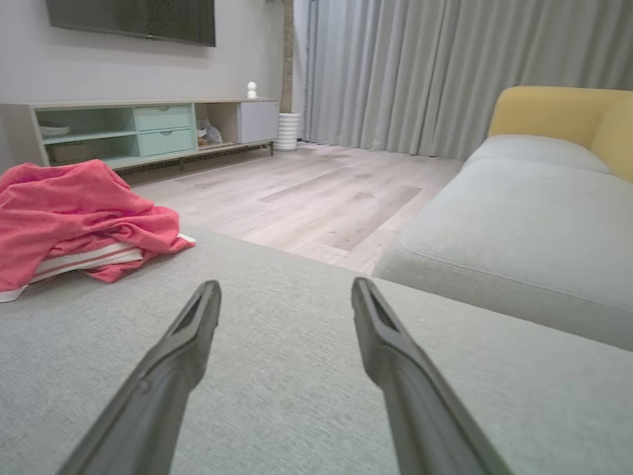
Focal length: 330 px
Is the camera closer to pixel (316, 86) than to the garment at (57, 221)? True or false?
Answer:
False.
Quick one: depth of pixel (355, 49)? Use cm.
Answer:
Approx. 356.6 cm.
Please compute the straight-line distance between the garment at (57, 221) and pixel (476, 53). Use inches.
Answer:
Approx. 143.3 in.
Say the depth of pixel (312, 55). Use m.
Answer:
Approx. 3.781 m.
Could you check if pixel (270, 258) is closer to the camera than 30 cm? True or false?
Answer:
False.
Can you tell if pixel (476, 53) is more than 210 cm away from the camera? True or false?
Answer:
True.
